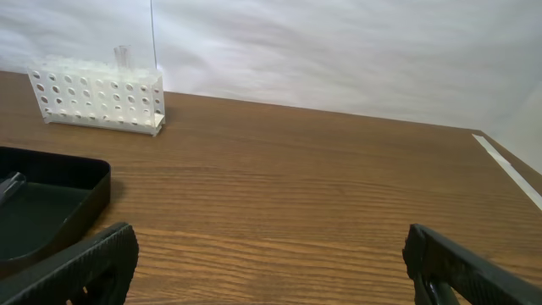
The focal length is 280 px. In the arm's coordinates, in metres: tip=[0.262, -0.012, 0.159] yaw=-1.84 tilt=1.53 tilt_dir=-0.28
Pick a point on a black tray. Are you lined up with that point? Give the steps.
Black tray: pixel (49, 213)
Spot straight below the gripper: below the picture
Offset right in the picture: about -0.221 m
Offset up in the picture: about 0.150 m
Picture right, in the arm's axes = (cos(yaw), sin(yaw)) = (cos(-1.84), sin(-1.84)) = (-0.266, -0.964)
Picture up, in the arm's axes = (-sin(yaw), cos(yaw)) = (0.964, -0.266)
Move = offset right * picture right + offset up * picture up = -0.221 * (-0.266, -0.964) + 0.150 * (0.964, -0.266) = (0.203, 0.173) m
Goal = tip + move = (0.262, -0.012) + (0.203, 0.173) = (0.465, 0.161) m
Length of the move = sqrt(0.203^2 + 0.173^2) = 0.267 m
Lined up (within 0.02 m)? 0.267 >= 0.02, so no
